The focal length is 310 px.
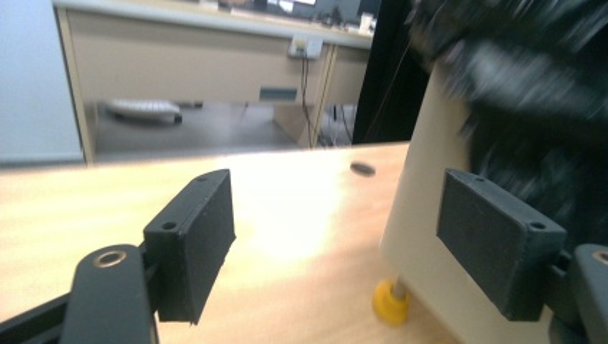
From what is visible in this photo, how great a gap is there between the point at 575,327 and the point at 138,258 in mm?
89

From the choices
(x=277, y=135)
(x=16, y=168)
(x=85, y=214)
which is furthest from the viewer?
(x=277, y=135)

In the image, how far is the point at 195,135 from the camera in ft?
6.248

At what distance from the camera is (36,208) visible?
0.350m

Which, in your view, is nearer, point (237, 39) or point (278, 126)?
point (237, 39)

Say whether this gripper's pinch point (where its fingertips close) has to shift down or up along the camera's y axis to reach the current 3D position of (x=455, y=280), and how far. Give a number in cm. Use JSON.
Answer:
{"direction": "down", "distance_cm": 7.0}

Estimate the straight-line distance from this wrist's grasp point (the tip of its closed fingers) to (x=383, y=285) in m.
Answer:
0.246

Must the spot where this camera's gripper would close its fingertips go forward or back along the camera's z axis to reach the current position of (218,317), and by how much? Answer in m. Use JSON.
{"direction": "forward", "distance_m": 0.164}

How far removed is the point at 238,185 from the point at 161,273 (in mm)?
404

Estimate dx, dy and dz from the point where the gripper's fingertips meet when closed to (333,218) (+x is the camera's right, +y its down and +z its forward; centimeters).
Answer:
(3.0, 5.8, 32.5)

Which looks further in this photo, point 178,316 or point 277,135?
point 277,135

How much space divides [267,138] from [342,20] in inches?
34.63

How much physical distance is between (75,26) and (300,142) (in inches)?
49.69

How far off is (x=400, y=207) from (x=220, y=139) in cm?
178.0

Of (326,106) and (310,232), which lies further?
(326,106)

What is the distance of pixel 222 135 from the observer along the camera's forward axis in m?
1.974

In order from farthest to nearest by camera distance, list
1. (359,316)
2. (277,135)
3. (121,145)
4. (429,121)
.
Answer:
1. (277,135)
2. (121,145)
3. (359,316)
4. (429,121)

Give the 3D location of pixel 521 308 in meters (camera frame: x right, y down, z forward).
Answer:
(0.051, 0.032, 0.073)

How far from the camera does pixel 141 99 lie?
1397 mm

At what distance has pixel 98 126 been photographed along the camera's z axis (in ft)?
5.799

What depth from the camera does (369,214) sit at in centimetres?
46.4

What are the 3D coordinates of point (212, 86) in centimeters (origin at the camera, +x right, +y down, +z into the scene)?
(-44.4, -41.3, 150.1)

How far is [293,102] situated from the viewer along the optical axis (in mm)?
1743

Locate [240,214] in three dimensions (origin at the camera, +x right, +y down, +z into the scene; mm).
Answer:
(-85, 55, 409)

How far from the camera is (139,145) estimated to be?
168.2 centimetres

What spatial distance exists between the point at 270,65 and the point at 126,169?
1.240 metres

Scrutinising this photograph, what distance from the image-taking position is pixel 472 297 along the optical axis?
0.693 feet
